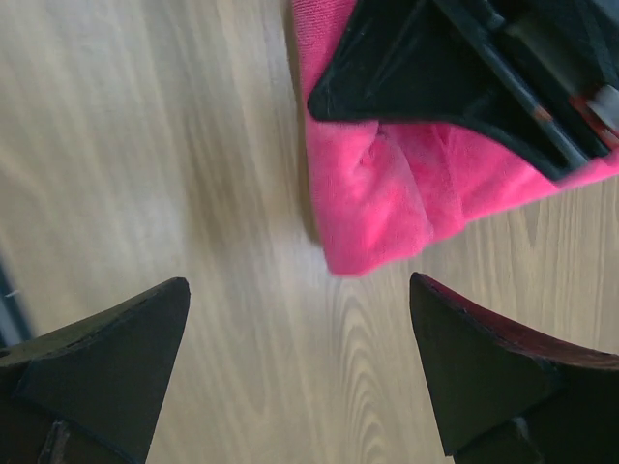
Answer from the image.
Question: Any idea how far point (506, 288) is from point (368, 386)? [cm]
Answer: 12.2 cm

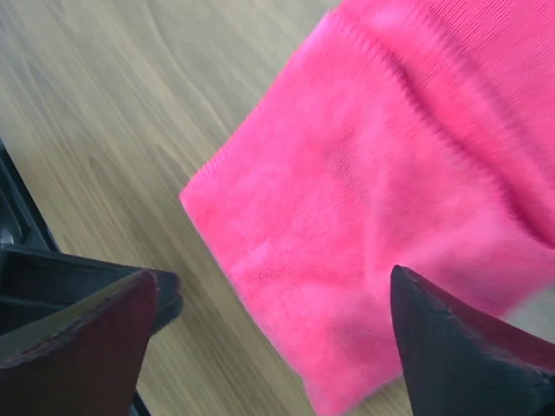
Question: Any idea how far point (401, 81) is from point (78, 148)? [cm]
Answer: 28.8 cm

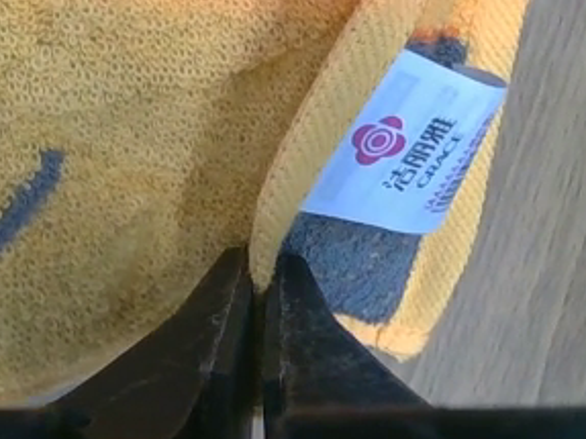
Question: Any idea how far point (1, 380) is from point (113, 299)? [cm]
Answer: 2.7 cm

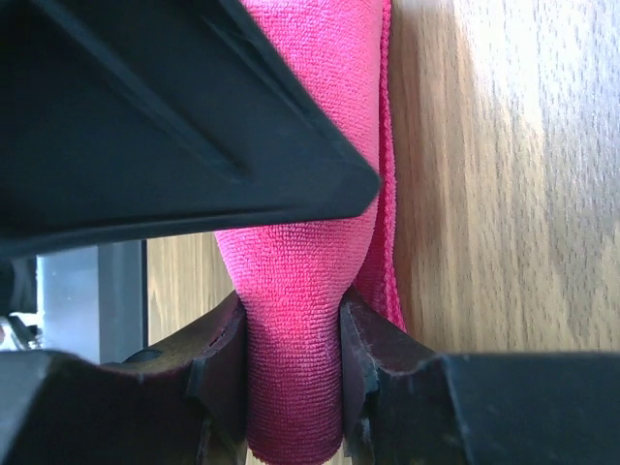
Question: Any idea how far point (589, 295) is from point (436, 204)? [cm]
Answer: 4.8 cm

